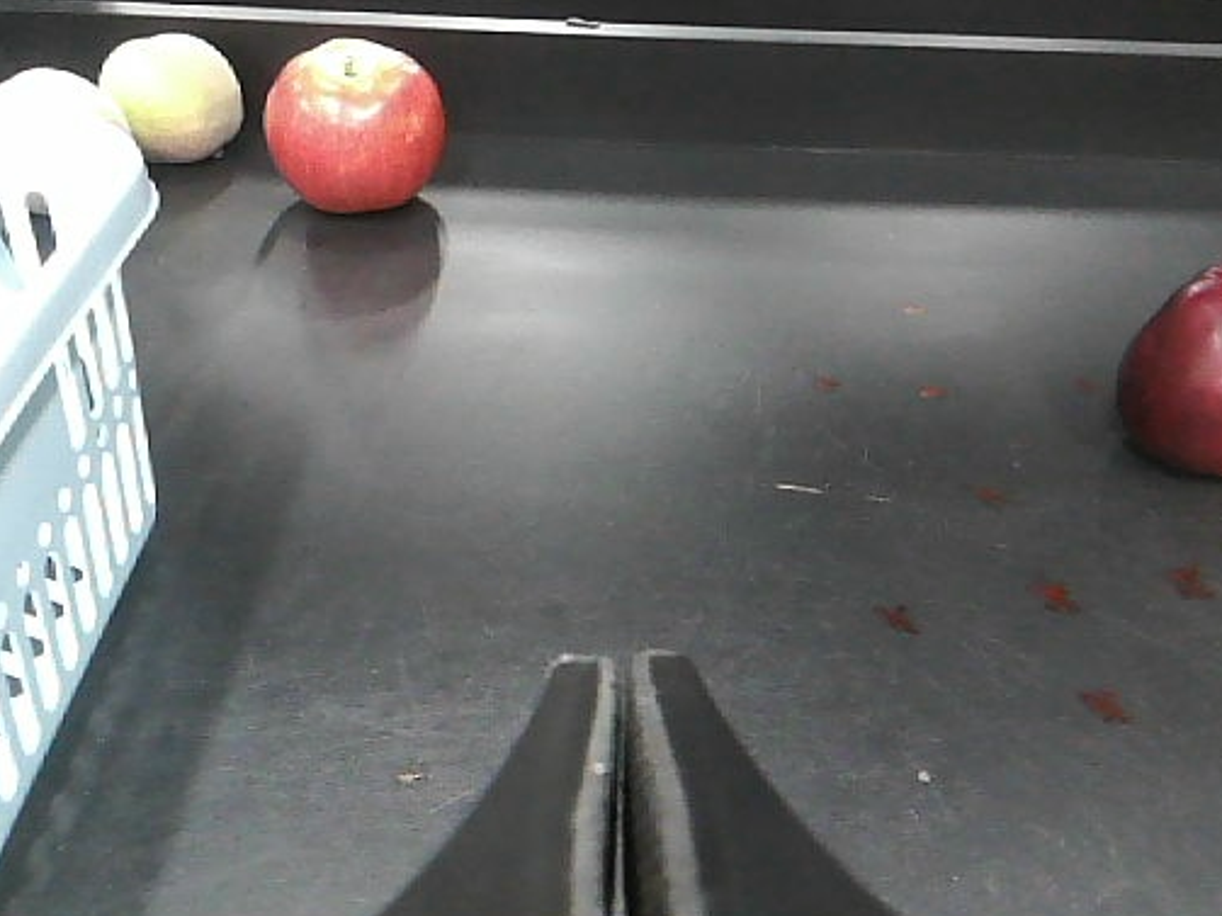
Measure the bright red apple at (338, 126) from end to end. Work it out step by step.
Real span ~ 10.0 cm
Edge pixels: (263, 126), (445, 126)
Apparent span = 445 - 263 = 182 px
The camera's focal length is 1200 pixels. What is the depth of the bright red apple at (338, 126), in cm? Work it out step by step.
Distance = focal length * real span / apparent span = 1200 * 10.0 / 182 = 65.9 cm
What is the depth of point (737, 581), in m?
0.464
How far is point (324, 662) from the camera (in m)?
0.423
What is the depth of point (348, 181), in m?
0.668
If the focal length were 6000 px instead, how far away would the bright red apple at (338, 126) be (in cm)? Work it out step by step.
Distance = focal length * real span / apparent span = 6000 * 10.0 / 182 = 329.7 cm
